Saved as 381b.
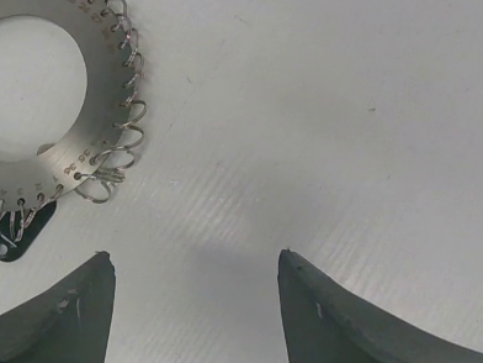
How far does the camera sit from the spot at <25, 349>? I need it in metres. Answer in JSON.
{"value_m": 0.072}
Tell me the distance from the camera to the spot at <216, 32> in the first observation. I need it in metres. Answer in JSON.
{"value_m": 0.268}
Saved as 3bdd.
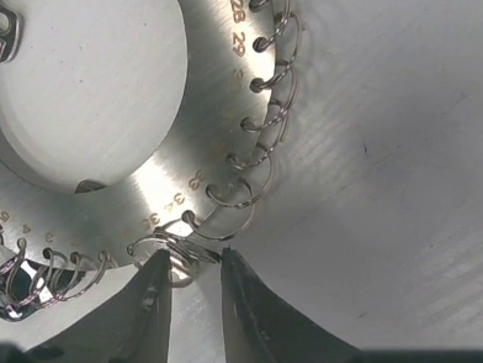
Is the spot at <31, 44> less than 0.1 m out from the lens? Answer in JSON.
{"value": false}
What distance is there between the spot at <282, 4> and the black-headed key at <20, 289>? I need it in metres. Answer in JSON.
{"value_m": 0.133}
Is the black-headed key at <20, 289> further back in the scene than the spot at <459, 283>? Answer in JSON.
{"value": true}
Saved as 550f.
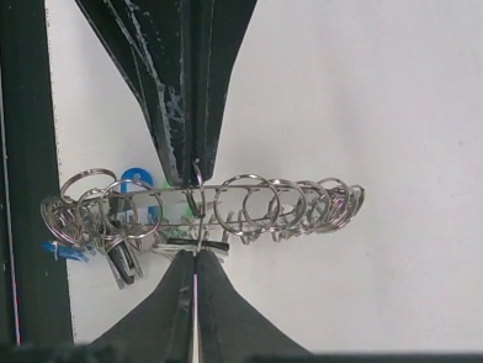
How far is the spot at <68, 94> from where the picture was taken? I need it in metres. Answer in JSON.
{"value_m": 0.335}
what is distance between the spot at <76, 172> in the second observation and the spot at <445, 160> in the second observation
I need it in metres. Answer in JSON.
{"value_m": 0.119}
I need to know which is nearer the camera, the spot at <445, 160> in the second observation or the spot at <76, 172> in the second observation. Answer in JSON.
{"value": "spot at <445, 160> in the second observation"}
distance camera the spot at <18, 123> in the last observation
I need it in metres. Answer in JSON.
{"value_m": 0.324}
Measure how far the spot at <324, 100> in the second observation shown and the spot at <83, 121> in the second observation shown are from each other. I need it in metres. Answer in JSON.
{"value_m": 0.083}
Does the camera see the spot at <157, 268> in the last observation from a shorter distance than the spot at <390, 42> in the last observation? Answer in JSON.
{"value": true}
